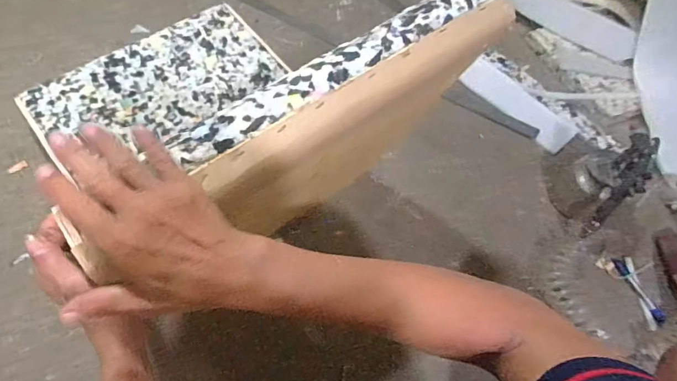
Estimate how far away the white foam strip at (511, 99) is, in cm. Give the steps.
Edge pixels: (470, 66), (567, 143)
True span parallel to the image plane ≈ 29.3 cm
Apparent span = √((567 - 470)² + (143 - 66)²) = 124 px
Focal length ≈ 440 px
Depth = focal length · true span / apparent span = 440 · 29.3 / 124 = 104.0 cm
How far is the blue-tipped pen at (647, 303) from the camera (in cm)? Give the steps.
Edge pixels: (618, 258), (664, 323)
True span parallel to the image plane ≈ 15.1 cm
Apparent span = √((664 - 618)² + (323 - 258)²) = 80 px
Depth = focal length · true span / apparent span = 440 · 15.1 / 80 = 83.0 cm
